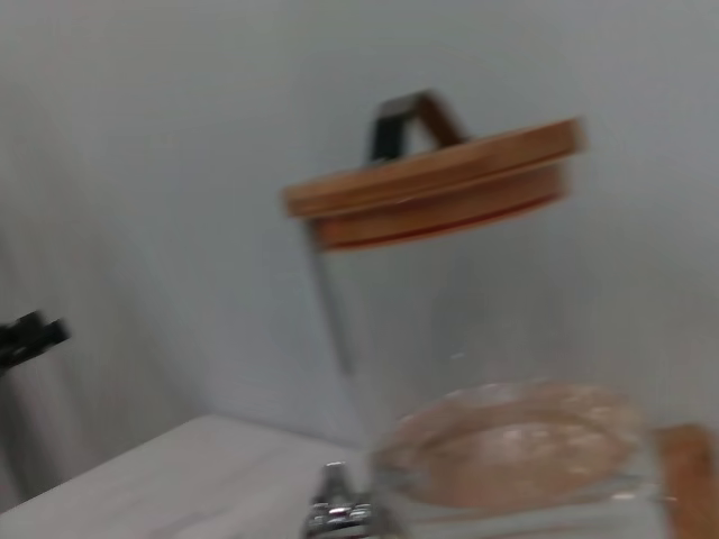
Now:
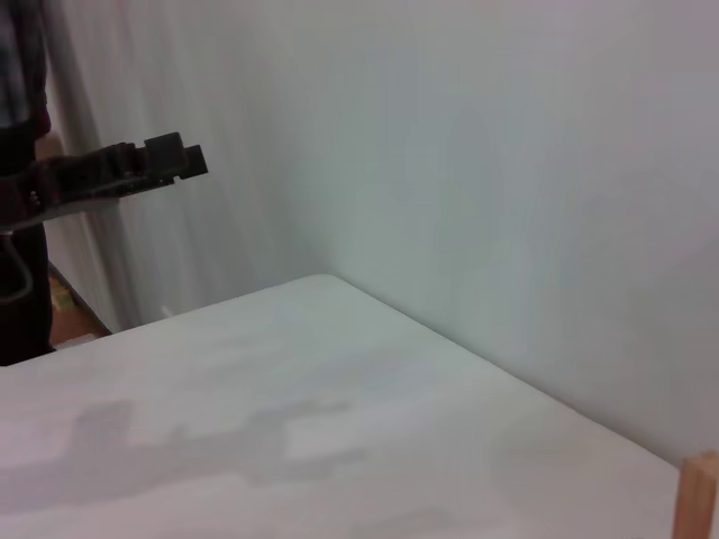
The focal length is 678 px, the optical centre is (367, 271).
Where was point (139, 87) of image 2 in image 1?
[25, 295]
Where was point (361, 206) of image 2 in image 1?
[222, 345]
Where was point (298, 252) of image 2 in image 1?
[183, 401]
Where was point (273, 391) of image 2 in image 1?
[166, 511]
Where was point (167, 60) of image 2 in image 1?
[47, 266]
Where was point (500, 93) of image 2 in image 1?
[291, 235]
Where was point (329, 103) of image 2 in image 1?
[181, 270]
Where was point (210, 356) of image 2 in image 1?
[110, 501]
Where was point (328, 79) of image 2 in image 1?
[176, 251]
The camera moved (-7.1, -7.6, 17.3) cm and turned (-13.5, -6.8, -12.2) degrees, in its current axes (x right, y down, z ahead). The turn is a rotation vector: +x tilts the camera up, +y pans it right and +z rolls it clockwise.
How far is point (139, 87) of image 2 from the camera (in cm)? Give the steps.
Same point in image 1: (25, 295)
Lens distortion: small
With the camera's turn undone = (25, 295) rotated by (13.5, 6.8, 12.2) degrees = (131, 73)
Parallax in y = 73 - 87 = -14 px
Pixels from centre = 73 - 271 = -198 px
Depth = (focal length × move down - pixels from centre × move ahead) / parallax = (678 × (-7.6) - (-198) × 17.3) / (-14) = (-5152.8 - (-3425.4)) / (-14) = -1727.4 / (-14) = 123.4 cm
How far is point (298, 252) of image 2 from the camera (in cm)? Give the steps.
Same point in image 1: (183, 401)
Lens distortion: small
With the camera's turn undone = (183, 401) rotated by (13.5, 6.8, 12.2) degrees = (263, 208)
Parallax in y = 208 - 252 = -44 px
Pixels from centre = 208 - 271 = -63 px
Depth = (focal length × move down - pixels from centre × move ahead) / parallax = (678 × (-7.6) - (-63) × 17.3) / (-44) = (-5152.8 - (-1089.9)) / (-44) = -4062.9 / (-44) = 92.3 cm
